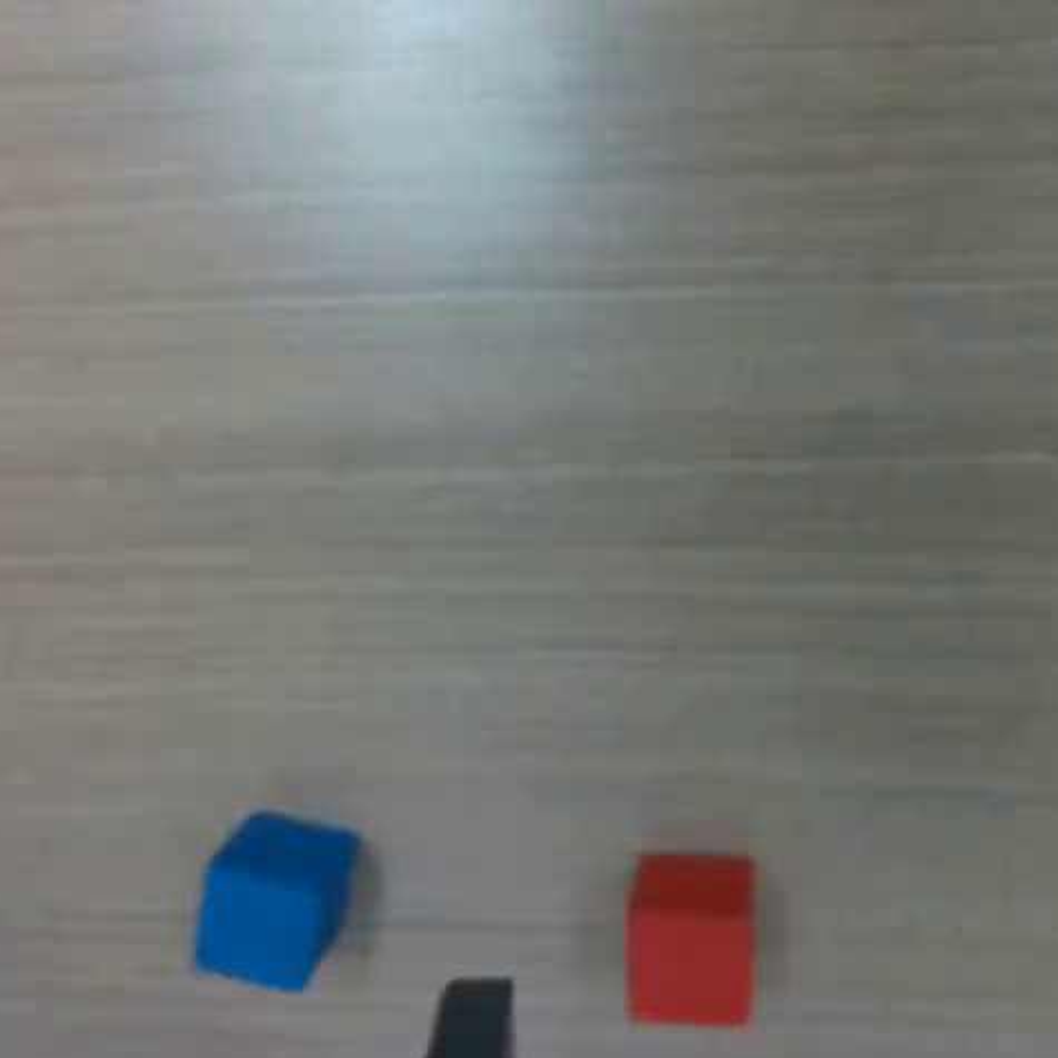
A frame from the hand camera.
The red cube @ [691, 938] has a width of 26 mm.
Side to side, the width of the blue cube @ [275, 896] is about 33 mm.
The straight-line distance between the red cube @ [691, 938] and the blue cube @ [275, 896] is 88 mm.
